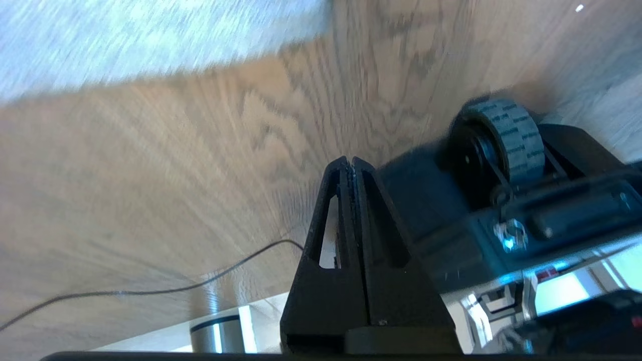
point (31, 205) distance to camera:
0.391 metres
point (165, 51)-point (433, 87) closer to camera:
point (165, 51)
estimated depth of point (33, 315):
0.721 metres
